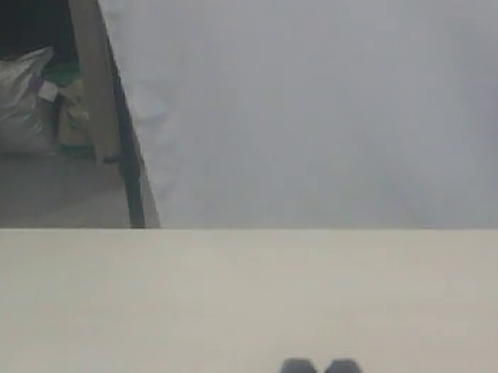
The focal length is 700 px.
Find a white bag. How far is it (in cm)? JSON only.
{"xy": [14, 112], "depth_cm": 210.4}
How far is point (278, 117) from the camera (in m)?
0.766
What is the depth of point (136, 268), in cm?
62.9
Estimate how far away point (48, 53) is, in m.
2.065
